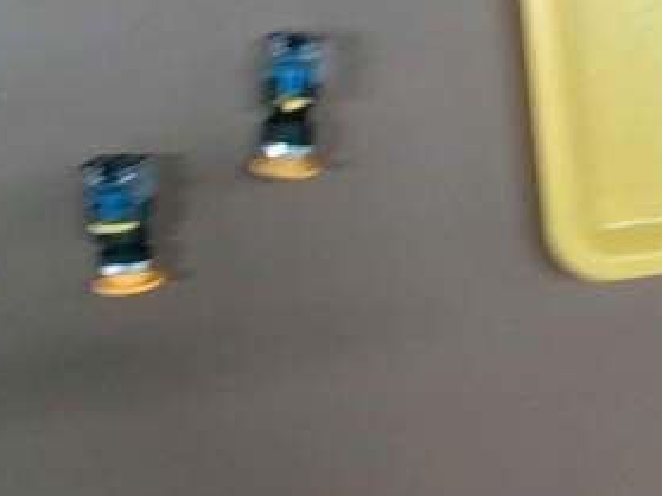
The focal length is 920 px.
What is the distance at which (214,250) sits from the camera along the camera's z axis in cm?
57.1

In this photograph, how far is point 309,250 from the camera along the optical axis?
1.854ft

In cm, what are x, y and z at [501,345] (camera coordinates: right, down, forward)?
(10.8, 6.1, 57.1)

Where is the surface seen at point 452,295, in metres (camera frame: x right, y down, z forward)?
(0.076, 0.029, 0.565)

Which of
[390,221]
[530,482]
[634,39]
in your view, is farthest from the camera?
[530,482]

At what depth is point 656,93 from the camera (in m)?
0.519

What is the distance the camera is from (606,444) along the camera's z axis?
58.4 centimetres

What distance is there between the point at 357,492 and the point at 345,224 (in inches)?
7.17

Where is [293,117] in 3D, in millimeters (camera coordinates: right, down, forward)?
(-20, -73, 514)

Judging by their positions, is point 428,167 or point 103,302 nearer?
point 428,167

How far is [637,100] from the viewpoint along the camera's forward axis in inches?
20.52

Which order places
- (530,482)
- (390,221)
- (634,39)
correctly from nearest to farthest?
(634,39) → (390,221) → (530,482)

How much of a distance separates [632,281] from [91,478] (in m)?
0.371

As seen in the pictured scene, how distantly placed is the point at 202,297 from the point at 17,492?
187mm

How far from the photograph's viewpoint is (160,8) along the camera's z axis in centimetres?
53.3

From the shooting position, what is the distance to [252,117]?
0.545 m

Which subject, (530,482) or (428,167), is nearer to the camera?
(428,167)

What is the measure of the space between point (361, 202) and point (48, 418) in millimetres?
248

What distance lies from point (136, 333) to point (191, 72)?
16.7cm

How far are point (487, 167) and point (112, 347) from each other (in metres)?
0.259

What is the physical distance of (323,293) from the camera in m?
0.572

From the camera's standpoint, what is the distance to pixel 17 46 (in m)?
0.546

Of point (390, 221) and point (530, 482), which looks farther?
point (530, 482)
